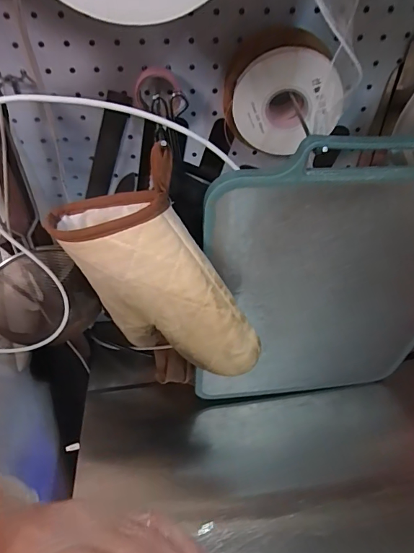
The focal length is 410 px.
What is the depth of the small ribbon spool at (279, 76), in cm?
40.2
